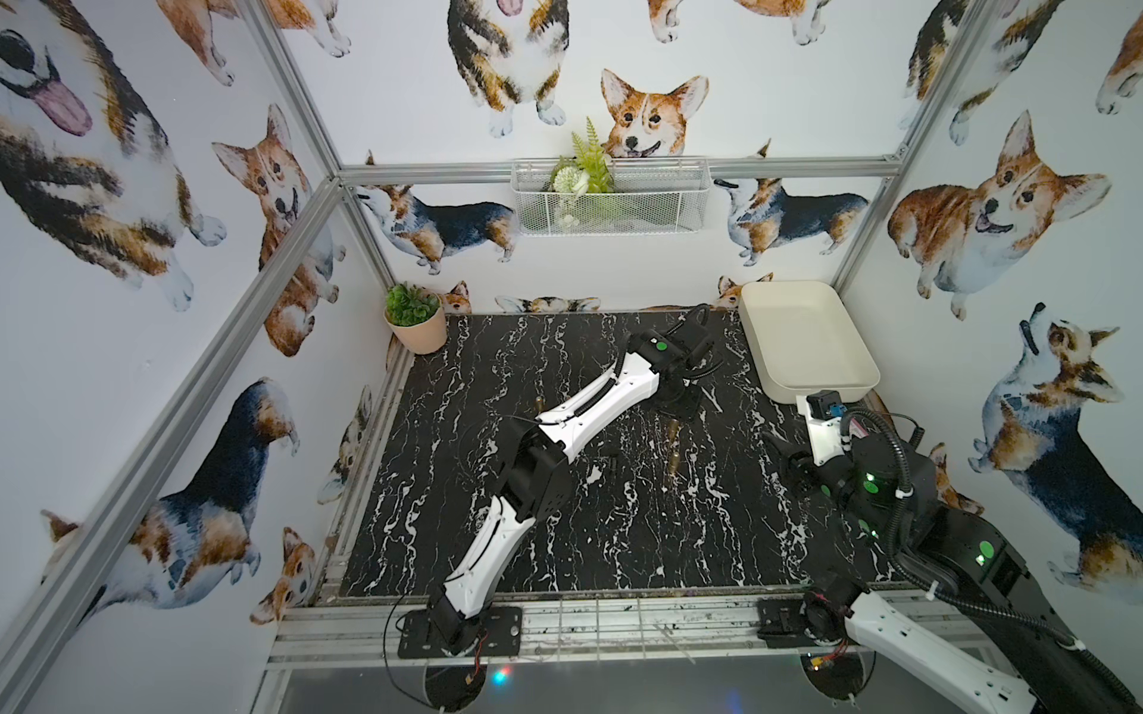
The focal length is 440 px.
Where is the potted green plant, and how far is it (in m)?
(415, 313), 1.055 m
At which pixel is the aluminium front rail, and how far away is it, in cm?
(711, 631), 75.7 cm
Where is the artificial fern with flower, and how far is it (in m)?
(585, 172), 0.832 m
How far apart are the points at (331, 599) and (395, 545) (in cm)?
13.3
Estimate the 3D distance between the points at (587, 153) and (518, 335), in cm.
53.9
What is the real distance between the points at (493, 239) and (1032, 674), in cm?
111.2
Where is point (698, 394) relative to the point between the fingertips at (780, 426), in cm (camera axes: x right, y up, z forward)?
-9.6, 3.6, 12.2
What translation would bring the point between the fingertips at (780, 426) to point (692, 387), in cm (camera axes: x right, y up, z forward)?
-10.4, 4.9, 13.0
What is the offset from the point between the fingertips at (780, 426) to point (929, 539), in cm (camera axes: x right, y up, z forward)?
6.8, -8.1, -21.1
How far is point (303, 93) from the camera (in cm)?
81.2
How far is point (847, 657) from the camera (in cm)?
73.4
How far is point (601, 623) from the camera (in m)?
0.765
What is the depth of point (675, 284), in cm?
121.8
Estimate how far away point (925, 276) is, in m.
0.921
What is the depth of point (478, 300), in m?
1.256
